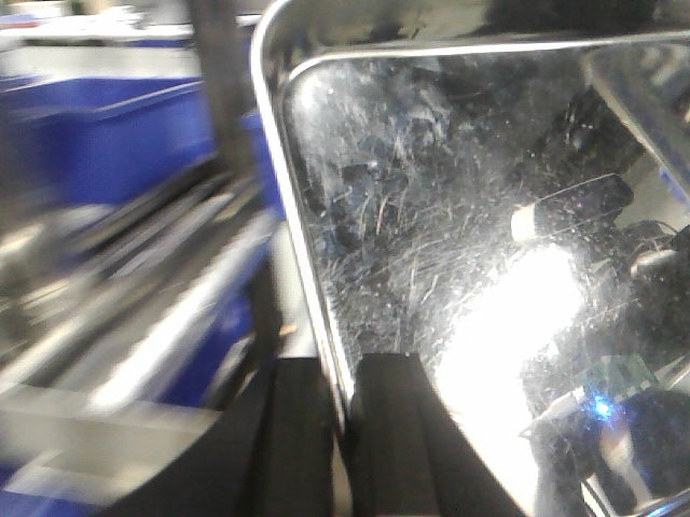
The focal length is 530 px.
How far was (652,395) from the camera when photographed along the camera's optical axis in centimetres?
15.5

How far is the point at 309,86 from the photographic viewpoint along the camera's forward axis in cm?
17.9

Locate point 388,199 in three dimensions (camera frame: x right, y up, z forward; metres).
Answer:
(0.018, 0.011, 0.168)

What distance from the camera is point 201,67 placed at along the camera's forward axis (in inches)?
36.43

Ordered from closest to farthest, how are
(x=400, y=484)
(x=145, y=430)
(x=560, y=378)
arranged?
(x=400, y=484)
(x=560, y=378)
(x=145, y=430)

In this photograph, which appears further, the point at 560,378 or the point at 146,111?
the point at 146,111

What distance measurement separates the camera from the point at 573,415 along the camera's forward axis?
150mm

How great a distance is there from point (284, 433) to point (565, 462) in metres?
0.097

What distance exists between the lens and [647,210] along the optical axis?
181 millimetres

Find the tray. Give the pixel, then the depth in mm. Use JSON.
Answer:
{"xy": [464, 215], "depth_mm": 168}

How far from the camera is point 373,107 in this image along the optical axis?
178mm

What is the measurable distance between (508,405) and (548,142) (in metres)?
0.089

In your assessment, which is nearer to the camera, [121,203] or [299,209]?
[299,209]

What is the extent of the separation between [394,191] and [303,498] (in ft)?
0.363

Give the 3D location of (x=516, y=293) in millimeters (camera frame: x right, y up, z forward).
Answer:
(56, -18, 161)

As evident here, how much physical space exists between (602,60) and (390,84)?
0.078 metres

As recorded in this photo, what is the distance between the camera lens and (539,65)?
190 millimetres

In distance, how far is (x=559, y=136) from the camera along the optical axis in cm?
18.3
